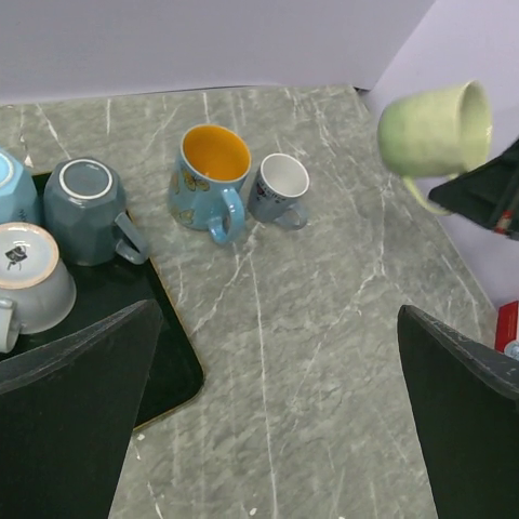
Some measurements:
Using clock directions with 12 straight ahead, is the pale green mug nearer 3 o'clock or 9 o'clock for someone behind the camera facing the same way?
3 o'clock
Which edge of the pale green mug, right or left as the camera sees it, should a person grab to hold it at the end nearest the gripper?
left
